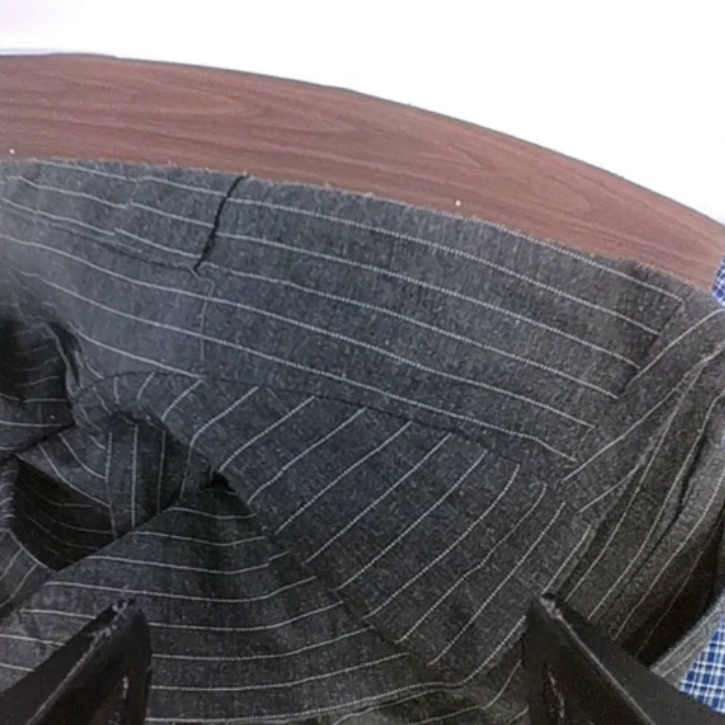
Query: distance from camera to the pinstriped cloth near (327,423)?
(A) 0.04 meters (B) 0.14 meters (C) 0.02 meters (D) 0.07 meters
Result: B
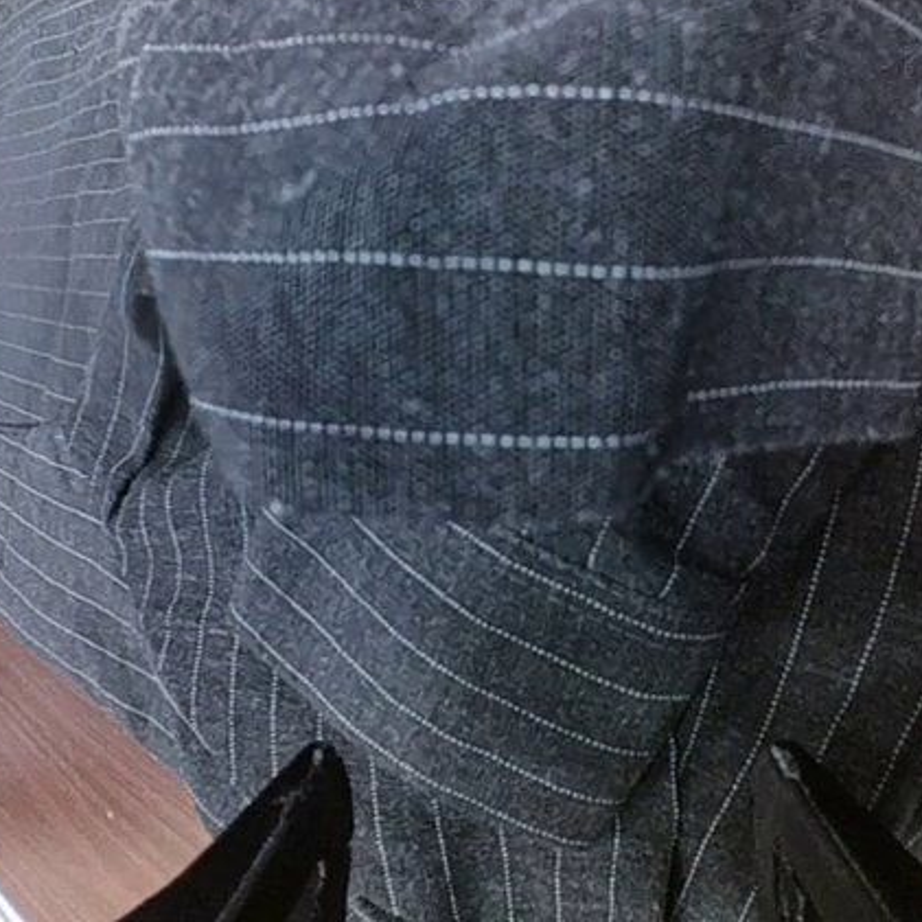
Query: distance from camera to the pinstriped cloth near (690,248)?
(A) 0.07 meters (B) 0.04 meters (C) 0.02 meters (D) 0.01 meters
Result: A
